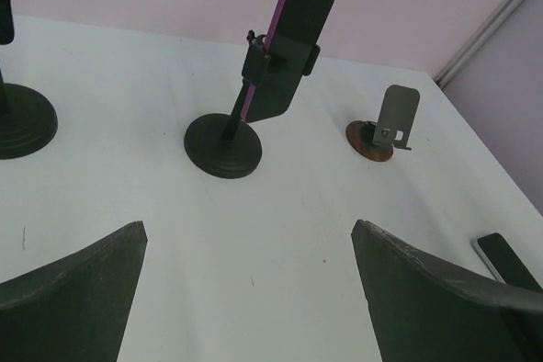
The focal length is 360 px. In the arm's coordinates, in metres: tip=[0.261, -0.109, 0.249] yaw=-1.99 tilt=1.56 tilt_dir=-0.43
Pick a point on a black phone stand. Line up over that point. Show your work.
Black phone stand: pixel (221, 143)
Going straight down, the gripper lands at: (166, 357)
Error right in the image ≈ 0.036 m
Error up in the image ≈ 0.269 m
Image right, in the arm's axes = (cos(yaw), sin(yaw)) = (cos(-1.99), sin(-1.99)) = (-0.407, -0.913)
Image up, in the arm's axes = (-sin(yaw), cos(yaw)) = (0.913, -0.407)
Move = error right * image right + error up * image up = 0.036 * (-0.407, -0.913) + 0.269 * (0.913, -0.407) = (0.231, -0.142) m
Target = tip + move = (0.261, -0.109) + (0.231, -0.142) = (0.492, -0.251) m
Length of the move = sqrt(0.231^2 + (-0.142)^2) = 0.271 m
Lined up to begin with (within 0.02 m)? 0.271 >= 0.02, so no
